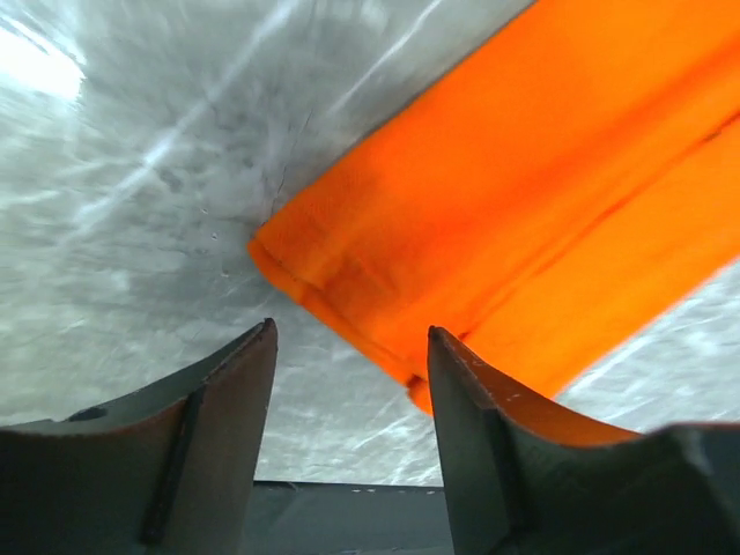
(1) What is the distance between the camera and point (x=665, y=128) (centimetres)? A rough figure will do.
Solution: Somewhere near 19cm.
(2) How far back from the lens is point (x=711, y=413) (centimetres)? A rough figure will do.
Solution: It's about 42cm away.
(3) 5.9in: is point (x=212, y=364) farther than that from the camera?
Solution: no
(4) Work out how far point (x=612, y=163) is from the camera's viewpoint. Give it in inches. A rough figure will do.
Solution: Point (x=612, y=163) sits about 7in away.
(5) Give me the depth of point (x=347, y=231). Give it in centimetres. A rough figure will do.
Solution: Estimated at 17cm.
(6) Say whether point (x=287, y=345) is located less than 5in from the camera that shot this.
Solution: no
